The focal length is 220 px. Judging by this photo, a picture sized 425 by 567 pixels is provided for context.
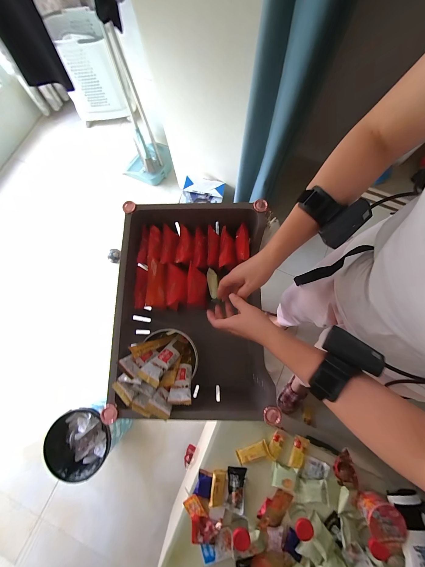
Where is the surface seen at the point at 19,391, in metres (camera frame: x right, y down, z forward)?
(-1.159, 0.647, 1.329)

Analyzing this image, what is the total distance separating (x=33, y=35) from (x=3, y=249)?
1.119 metres

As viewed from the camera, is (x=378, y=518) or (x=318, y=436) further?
(x=318, y=436)

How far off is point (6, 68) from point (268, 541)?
95.25 inches

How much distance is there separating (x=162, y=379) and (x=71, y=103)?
5.974 ft

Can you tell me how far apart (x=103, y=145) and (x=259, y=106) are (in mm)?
1269

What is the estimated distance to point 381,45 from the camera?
84.1 cm

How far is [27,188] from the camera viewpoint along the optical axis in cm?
144.7

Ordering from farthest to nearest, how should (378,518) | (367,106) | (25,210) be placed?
(25,210) > (367,106) > (378,518)

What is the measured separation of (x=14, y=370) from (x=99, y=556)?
104.1cm

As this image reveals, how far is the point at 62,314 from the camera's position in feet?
5.147

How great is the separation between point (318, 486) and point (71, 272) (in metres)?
1.768

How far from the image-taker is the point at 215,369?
554 mm

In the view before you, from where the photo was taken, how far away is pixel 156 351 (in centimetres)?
46.5

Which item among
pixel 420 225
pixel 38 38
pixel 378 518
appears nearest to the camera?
pixel 420 225

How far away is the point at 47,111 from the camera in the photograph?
4.474 feet

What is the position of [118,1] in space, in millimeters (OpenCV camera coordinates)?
(-258, -771, 608)

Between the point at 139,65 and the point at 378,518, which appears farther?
the point at 139,65

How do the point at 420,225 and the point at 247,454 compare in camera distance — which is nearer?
the point at 420,225

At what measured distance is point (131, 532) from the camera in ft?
3.433

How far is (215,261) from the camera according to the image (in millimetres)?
512

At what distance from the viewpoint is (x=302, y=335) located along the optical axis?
1.138 meters

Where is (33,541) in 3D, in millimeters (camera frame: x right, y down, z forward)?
(-772, 1110, 955)
